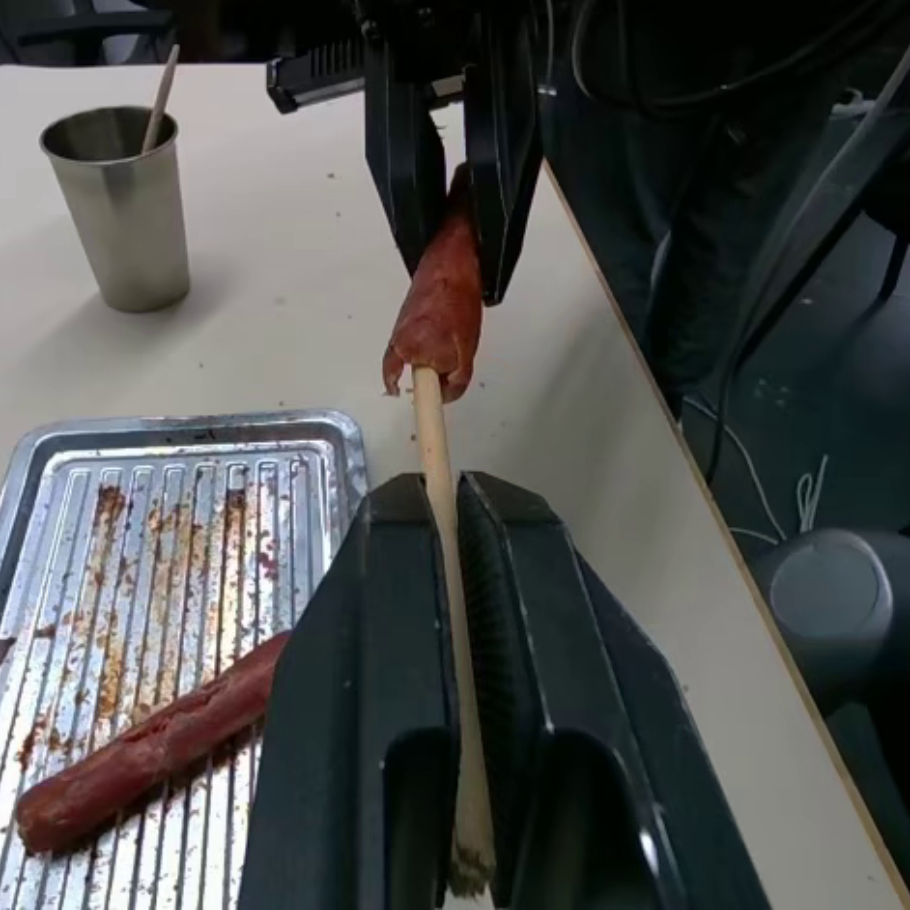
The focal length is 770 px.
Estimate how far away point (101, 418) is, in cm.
33.7
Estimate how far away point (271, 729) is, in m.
0.06
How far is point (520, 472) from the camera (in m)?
0.31
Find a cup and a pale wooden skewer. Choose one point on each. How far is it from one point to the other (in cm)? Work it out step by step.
Cup: pixel (126, 207), depth ≈ 35.5 cm
Pale wooden skewer: pixel (435, 437), depth ≈ 11.0 cm
Gap in the image plane ≈ 16.9 cm
Depth gap = 35.5 − 11.0 = 24.5 cm
Total distance = √(gap in the image plane² + depth gap²) = √(16.9² + 24.5²) = 29.8 cm
